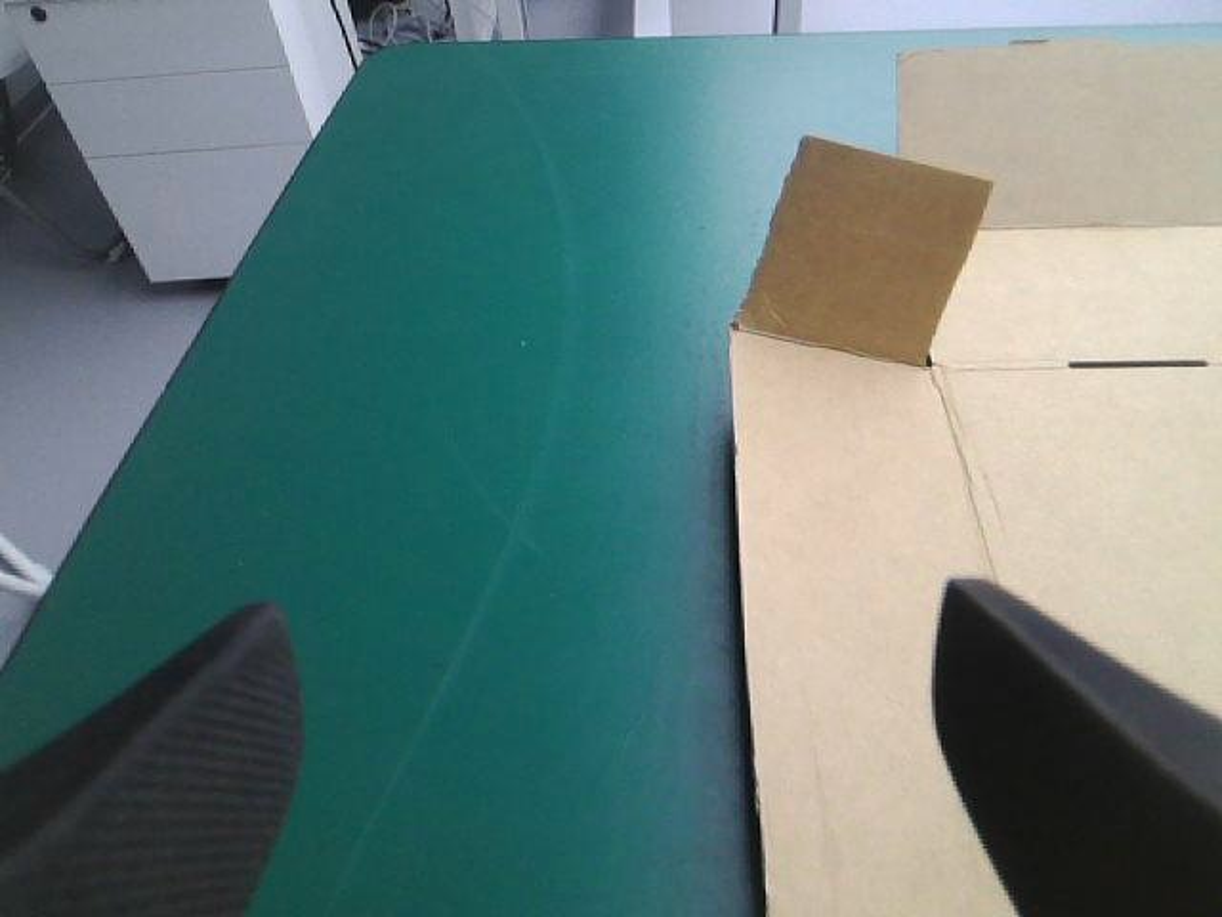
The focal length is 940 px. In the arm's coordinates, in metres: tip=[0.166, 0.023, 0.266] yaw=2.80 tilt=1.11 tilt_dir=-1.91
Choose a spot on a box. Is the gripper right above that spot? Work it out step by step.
Box: pixel (990, 402)
Spot straight below the gripper: below the image
Error right in the image ≈ 0.172 m
Error up in the image ≈ 0.231 m
Image right, in the arm's axes = (cos(yaw), sin(yaw)) = (cos(2.80), sin(2.80)) = (-0.942, 0.335)
Image up, in the arm's axes = (-sin(yaw), cos(yaw)) = (-0.335, -0.942)
Move = error right · image right + error up · image up = 0.172 · (-0.942, 0.335) + 0.231 · (-0.335, -0.942) = (-0.239, -0.160) m
Target = tip + move = (0.166, 0.023) + (-0.239, -0.160) = (-0.073, -0.137) m
Length of the move = √((-0.239)² + (-0.160)²) = 0.288 m
Lined up (within 0.02 m)? 0.288 ≥ 0.02, so no
